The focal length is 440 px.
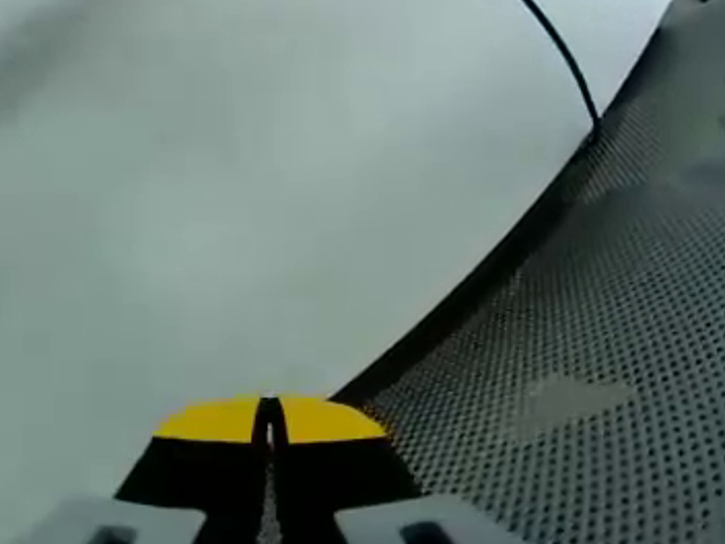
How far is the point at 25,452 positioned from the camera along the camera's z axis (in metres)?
0.140

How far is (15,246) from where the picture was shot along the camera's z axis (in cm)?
16.1

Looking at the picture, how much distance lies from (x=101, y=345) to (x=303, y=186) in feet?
0.362

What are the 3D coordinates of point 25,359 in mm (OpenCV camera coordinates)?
(-146, 47, 150)

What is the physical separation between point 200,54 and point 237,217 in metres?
0.098

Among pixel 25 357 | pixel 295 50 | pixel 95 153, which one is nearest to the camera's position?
pixel 25 357

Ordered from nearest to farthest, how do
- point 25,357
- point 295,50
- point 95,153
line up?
point 25,357 < point 95,153 < point 295,50

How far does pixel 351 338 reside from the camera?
16.8 cm

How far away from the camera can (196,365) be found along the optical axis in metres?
0.160

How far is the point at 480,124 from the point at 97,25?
9.11 inches

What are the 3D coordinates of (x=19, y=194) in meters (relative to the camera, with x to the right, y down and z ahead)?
(-0.172, -0.034, 0.167)

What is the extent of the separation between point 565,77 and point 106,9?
0.285 meters

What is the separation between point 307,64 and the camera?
0.650 feet

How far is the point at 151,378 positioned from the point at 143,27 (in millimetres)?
195

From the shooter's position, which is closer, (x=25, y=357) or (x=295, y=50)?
(x=25, y=357)

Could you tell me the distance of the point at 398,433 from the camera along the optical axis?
161 millimetres

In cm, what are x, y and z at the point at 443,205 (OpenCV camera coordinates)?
(3.6, -2.8, 18.5)

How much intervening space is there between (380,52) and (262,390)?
0.557 ft

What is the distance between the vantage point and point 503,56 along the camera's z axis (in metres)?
0.210

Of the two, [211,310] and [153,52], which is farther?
[153,52]

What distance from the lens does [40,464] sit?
0.458ft

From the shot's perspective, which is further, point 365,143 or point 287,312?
point 365,143

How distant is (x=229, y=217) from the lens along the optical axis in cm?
17.6
